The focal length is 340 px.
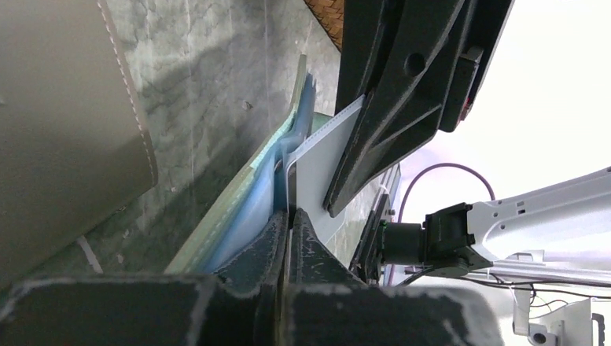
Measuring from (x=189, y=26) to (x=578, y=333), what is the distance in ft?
2.844

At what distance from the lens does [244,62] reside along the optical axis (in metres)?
0.205

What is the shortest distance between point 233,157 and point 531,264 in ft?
2.611

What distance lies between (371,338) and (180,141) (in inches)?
5.61

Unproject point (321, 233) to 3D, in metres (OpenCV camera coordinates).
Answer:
(0.008, 0.031, 0.175)

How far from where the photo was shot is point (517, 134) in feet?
2.097

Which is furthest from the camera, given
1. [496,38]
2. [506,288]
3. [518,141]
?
[506,288]

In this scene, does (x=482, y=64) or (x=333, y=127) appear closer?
(x=333, y=127)

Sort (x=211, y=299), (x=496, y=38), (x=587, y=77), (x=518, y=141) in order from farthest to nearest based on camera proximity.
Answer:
(x=518, y=141) > (x=587, y=77) > (x=496, y=38) > (x=211, y=299)

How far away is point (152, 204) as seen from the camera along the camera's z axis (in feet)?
0.459

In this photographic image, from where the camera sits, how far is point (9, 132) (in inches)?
3.03

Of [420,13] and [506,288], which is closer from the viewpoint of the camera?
[420,13]

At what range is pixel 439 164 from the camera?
2.373 feet

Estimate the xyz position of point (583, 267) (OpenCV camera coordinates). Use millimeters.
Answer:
(593, 203, 711)

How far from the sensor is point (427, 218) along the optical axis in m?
0.491

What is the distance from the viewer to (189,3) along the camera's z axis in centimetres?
16.3

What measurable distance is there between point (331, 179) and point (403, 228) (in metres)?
0.364

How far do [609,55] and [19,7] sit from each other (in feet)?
2.422

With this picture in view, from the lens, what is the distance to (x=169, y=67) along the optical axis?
150 mm

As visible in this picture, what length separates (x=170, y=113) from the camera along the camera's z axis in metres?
0.150

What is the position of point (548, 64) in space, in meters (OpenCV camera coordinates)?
(0.416, -0.186, 0.573)

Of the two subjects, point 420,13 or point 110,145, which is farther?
point 420,13

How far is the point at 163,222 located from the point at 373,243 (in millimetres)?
365
